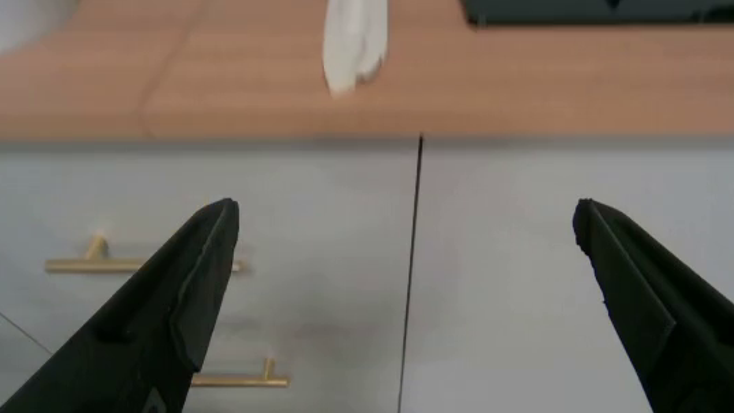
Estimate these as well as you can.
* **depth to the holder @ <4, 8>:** 26.6 centimetres
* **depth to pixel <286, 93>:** 23.9 centimetres
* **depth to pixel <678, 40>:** 26.7 centimetres
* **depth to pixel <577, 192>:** 29.0 centimetres
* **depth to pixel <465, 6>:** 28.9 centimetres
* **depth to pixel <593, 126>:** 23.9 centimetres
